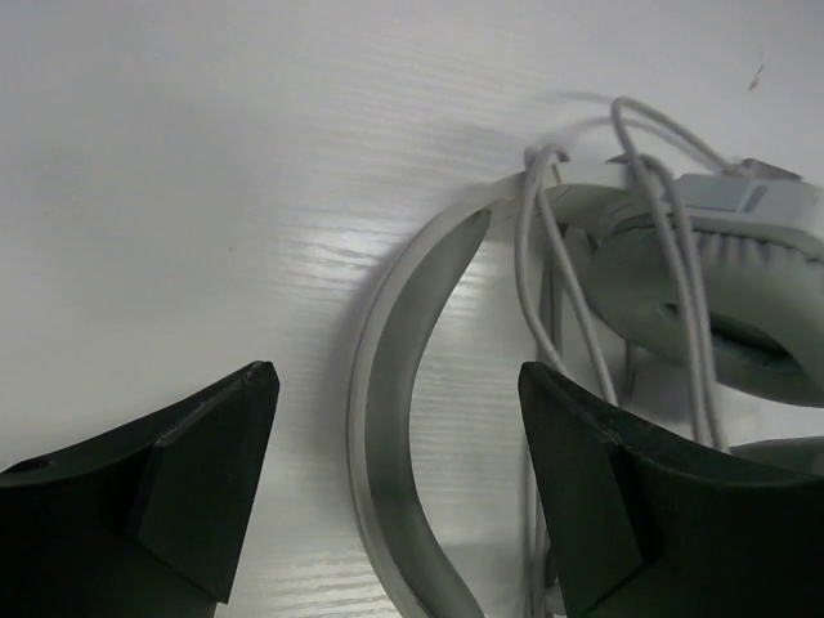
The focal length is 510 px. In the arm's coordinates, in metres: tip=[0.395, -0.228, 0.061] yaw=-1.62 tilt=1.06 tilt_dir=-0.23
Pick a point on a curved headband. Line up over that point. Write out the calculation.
Curved headband: at (386, 438)
Going straight down, the gripper lands at: (367, 374)
Offset right in the image ≈ 0.007 m
Offset up in the image ≈ -0.024 m
Image right, in the arm's axes = (cos(yaw), sin(yaw)) = (cos(-1.62), sin(-1.62)) = (-0.049, -0.999)
Image up, in the arm's axes = (-sin(yaw), cos(yaw)) = (0.999, -0.049)
Move = offset right × image right + offset up × image up = 0.007 × (-0.049, -0.999) + (-0.024) × (0.999, -0.049) = (-0.024, -0.006) m
New position = tip + move = (0.395, -0.228) + (-0.024, -0.006) = (0.371, -0.234) m
Distance to move = √((-0.024)² + (-0.006)²) = 0.025 m
Lined up before moving (within 0.02 m)? 0.025 ≥ 0.02, so no
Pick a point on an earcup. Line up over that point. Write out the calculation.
Earcup: at (734, 303)
Going straight down, the gripper lands at: (367, 374)
Offset right in the image ≈ 0.100 m
Offset up in the image ≈ 0.021 m
Image right, in the arm's axes = (cos(yaw), sin(yaw)) = (cos(-1.62), sin(-1.62)) = (-0.049, -0.999)
Image up, in the arm's axes = (-sin(yaw), cos(yaw)) = (0.999, -0.049)
Move = offset right × image right + offset up × image up = 0.100 × (-0.049, -0.999) + 0.021 × (0.999, -0.049) = (0.016, -0.101) m
New position = tip + move = (0.395, -0.228) + (0.016, -0.101) = (0.411, -0.329) m
Distance to move = √(0.016² + (-0.101)²) = 0.102 m
Lined up before moving (within 0.02 m)? 0.102 ≥ 0.02, so no
